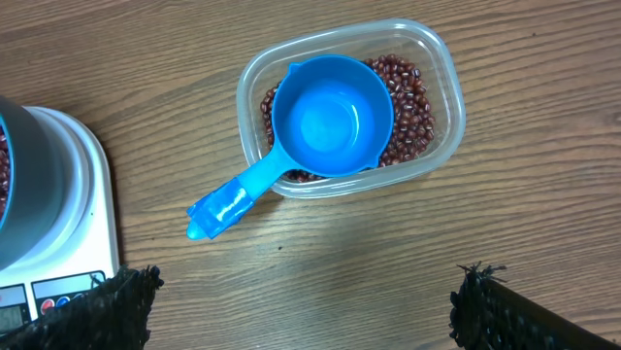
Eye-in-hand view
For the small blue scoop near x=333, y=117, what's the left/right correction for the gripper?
Maybe 2.0 cm right.
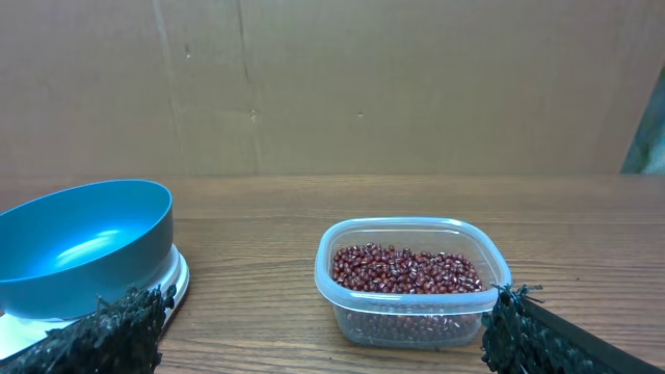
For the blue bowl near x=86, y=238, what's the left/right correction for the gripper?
Maybe 27.3 cm left.
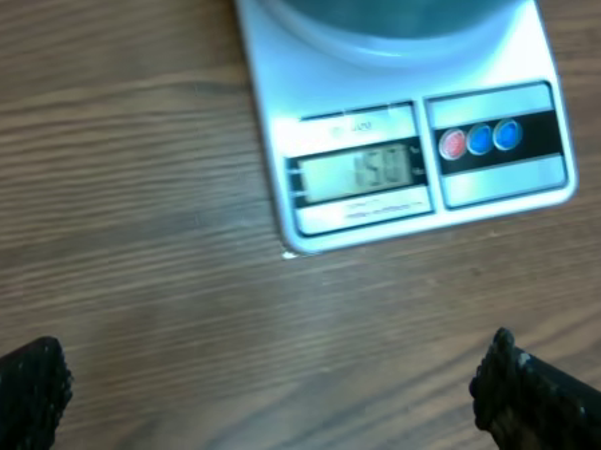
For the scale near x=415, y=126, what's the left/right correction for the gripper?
Maybe 6.6 cm right.
